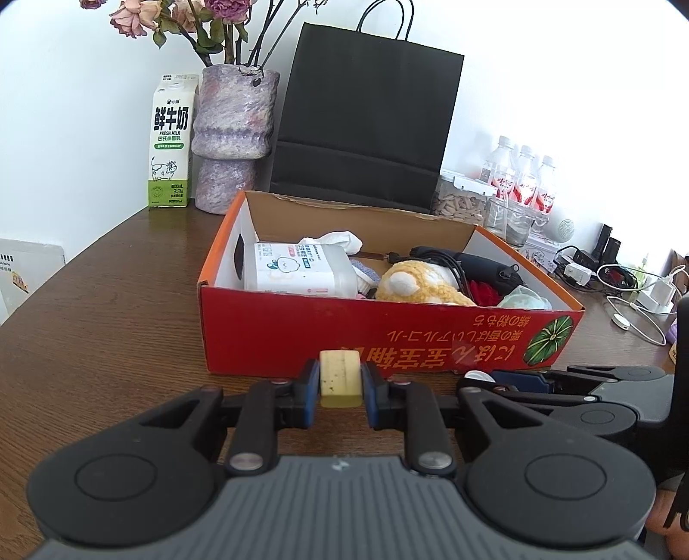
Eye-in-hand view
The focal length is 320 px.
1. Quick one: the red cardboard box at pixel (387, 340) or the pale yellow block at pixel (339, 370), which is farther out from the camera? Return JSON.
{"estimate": "red cardboard box"}
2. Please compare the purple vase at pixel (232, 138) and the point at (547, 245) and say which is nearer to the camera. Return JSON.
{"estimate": "purple vase at pixel (232, 138)"}
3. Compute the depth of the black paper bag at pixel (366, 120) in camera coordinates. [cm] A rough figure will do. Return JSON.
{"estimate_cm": 44}
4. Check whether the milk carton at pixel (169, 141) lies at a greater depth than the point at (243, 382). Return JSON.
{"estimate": true}
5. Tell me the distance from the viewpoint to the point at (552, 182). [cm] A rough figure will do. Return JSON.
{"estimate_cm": 56}
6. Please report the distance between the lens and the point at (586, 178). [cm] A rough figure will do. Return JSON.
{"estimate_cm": 59}
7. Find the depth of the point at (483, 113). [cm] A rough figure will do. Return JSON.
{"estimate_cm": 53}
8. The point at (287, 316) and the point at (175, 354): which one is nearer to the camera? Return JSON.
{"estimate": "point at (287, 316)"}
